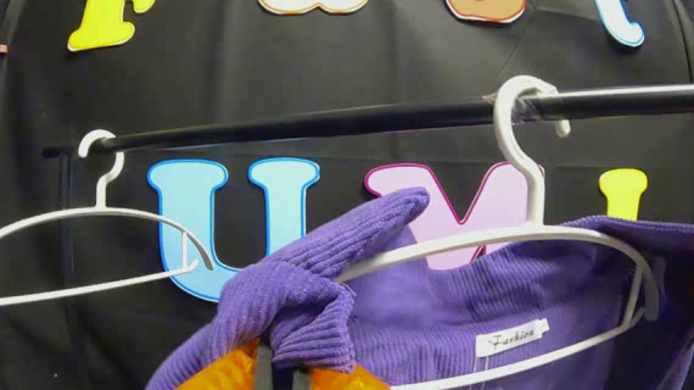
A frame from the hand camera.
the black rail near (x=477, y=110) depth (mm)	214
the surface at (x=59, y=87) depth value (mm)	664
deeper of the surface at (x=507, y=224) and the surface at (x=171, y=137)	surface at (x=507, y=224)
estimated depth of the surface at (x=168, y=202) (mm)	691
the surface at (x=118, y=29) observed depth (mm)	675
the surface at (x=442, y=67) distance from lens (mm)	733
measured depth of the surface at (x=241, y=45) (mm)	705
